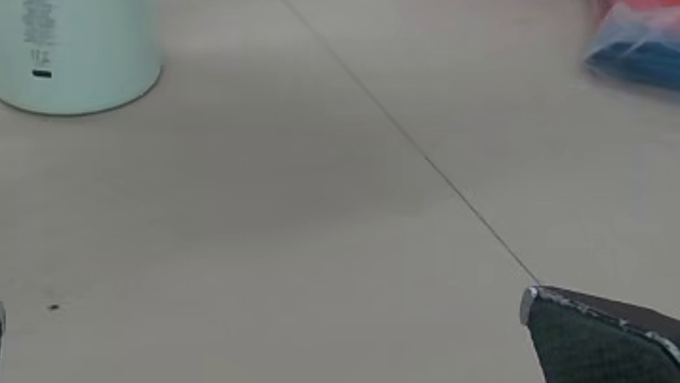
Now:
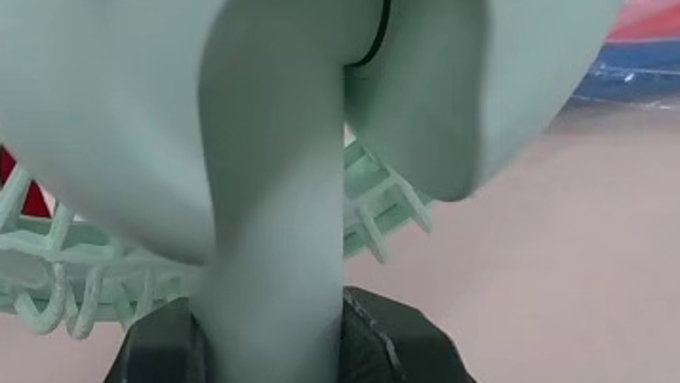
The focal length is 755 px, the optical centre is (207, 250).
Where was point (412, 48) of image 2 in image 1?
out of view
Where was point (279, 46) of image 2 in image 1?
out of view
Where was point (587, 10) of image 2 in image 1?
out of view
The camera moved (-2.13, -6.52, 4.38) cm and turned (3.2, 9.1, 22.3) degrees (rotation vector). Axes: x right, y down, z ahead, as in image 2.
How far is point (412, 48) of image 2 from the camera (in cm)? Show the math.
Match in image 1: out of view, so can't triangulate
Depth by eye ≈ 6.5 cm
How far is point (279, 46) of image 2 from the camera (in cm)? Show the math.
Match in image 1: out of view, so can't triangulate
Depth by eye ≈ 6.5 cm
